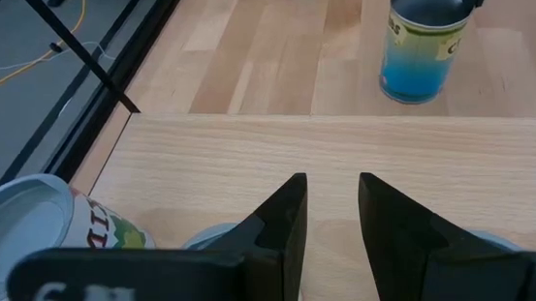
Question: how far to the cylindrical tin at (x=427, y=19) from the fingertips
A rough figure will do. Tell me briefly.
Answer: Around 8 in, I'd say.

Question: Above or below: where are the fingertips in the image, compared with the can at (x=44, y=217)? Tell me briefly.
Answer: In the image, the fingertips are above the can at (x=44, y=217).

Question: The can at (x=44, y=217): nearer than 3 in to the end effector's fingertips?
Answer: no

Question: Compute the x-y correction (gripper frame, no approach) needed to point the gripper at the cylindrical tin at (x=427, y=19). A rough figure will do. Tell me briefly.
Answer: It's 4 in right and 2 in up.

